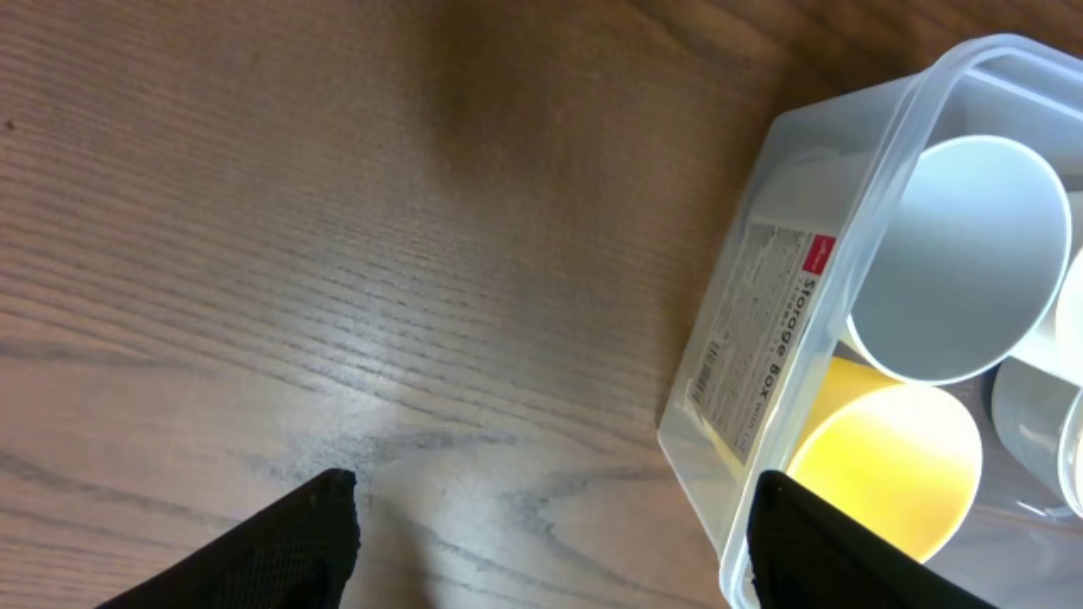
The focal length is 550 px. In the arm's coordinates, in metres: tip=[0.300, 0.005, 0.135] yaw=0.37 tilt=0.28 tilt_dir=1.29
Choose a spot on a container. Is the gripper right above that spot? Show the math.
Container: at (1002, 85)
Spot straight below the gripper: (485, 304)
Gap right in the picture ~ 0.145 m
Gap up in the picture ~ 0.082 m
Picture right, in the arm's axes = (cos(yaw), sin(yaw)) = (cos(0.37), sin(0.37)) = (0.932, 0.362)
Picture up, in the arm's axes = (-sin(yaw), cos(yaw)) = (-0.362, 0.932)
Move = gap right * picture right + gap up * picture up = 0.145 * (0.932, 0.362) + 0.082 * (-0.362, 0.932) = (0.105, 0.129) m
Target = tip + move = (0.300, 0.005) + (0.105, 0.129) = (0.405, 0.134) m
Distance to move = sqrt(0.105**2 + 0.129**2) = 0.166 m
Lined up (within 0.02 m)? 0.166 >= 0.02, so no
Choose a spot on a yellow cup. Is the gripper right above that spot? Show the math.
Yellow cup: at (889, 445)
Spot straight below the gripper: (485, 304)
Gap right in the picture ~ 0.146 m
Gap up in the picture ~ -0.042 m
Picture right, in the arm's axes = (cos(yaw), sin(yaw)) = (cos(0.37), sin(0.37)) = (0.932, 0.362)
Picture up, in the arm's axes = (-sin(yaw), cos(yaw)) = (-0.362, 0.932)
Move = gap right * picture right + gap up * picture up = 0.146 * (0.932, 0.362) + (-0.042) * (-0.362, 0.932) = (0.151, 0.014) m
Target = tip + move = (0.300, 0.005) + (0.151, 0.014) = (0.451, 0.019) m
Distance to move = sqrt(0.151**2 + 0.014**2) = 0.152 m
Lined up (within 0.02 m)? 0.152 >= 0.02, so no
